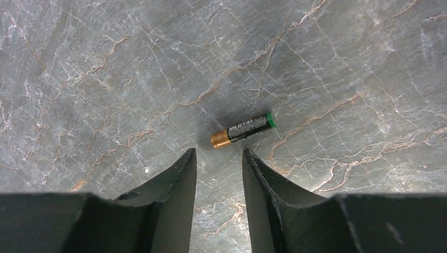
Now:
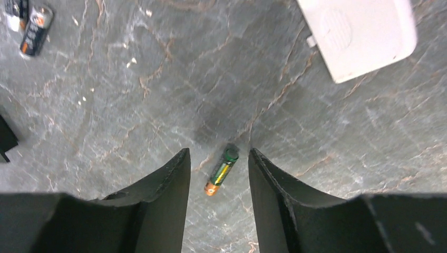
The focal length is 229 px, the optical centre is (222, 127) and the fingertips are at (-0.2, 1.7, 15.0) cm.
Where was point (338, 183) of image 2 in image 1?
[359, 132]
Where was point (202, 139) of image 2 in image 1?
[208, 61]
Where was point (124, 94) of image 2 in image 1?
out of view
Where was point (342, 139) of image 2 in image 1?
[379, 73]
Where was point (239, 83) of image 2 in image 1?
out of view
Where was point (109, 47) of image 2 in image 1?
out of view
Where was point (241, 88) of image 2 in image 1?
out of view
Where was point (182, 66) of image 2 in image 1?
out of view
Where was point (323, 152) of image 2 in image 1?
[352, 89]
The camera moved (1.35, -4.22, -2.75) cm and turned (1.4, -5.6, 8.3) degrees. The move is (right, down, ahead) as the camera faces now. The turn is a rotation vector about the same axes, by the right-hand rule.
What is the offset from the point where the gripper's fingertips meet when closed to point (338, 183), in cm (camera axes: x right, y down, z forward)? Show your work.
Match in image 1: (359, 132)
Lens distortion: small
Without the rotation = (359, 132) rotated by (-1.4, 5.6, -8.3) degrees = (391, 115)
Disparity in y = 115 - 183 = -68 px
Pixels from centre = 115 - 127 = -12 px
Depth = (focal length * move down - pixels from centre * move ahead) / disparity = (229 * (-4.22) - (-12) * (-2.75)) / (-68) = (-966.38 - 33) / (-68) = -999.38 / (-68) = 14.7 cm
Right of the camera = (x - centre x) * depth / focal length = (338 - 222) * 14.7 / 229 = 7.4 cm
Down from the camera = (y - centre y) * depth / focal length = (183 - 127) * 14.7 / 229 = 3.6 cm
Offset = (right, down, depth) - fingertips = (7.4, 3.6, 14.7) - (-0.2, 1.7, 15.0) = (7.6, 1.9, -0.3) cm
Would the fingertips close on that exact spot? no
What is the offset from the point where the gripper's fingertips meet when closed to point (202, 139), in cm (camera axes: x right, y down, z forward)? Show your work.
Match in image 1: (208, 61)
Lens distortion: small
Without the rotation = (208, 61) rotated by (-1.4, 5.6, -8.3) degrees = (221, 68)
Disparity in y = 68 - 139 = -71 px
Pixels from centre = 68 - 127 = -59 px
Depth = (focal length * move down - pixels from centre * move ahead) / disparity = (229 * (-4.22) - (-59) * (-2.75)) / (-71) = (-966.38 - 162.25) / (-71) = -1128.63 / (-71) = 15.9 cm
Right of the camera = (x - centre x) * depth / focal length = (202 - 222) * 15.9 / 229 = -1.4 cm
Down from the camera = (y - centre y) * depth / focal length = (139 - 127) * 15.9 / 229 = 0.8 cm
Offset = (right, down, depth) - fingertips = (-1.4, 0.8, 15.9) - (-0.2, 1.7, 15.0) = (-1.2, -0.9, 0.9) cm
Would the fingertips close on that exact spot? maybe
